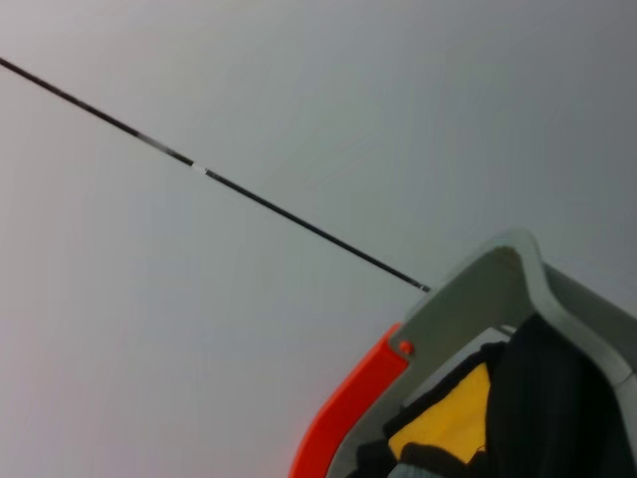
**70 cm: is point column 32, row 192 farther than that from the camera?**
no

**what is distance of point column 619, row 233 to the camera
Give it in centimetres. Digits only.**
45.9

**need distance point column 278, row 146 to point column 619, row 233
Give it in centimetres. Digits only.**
26.3

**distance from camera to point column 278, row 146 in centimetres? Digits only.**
42.7

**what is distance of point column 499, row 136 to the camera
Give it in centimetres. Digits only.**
44.4

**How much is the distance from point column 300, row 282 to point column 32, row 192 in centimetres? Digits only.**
19.1

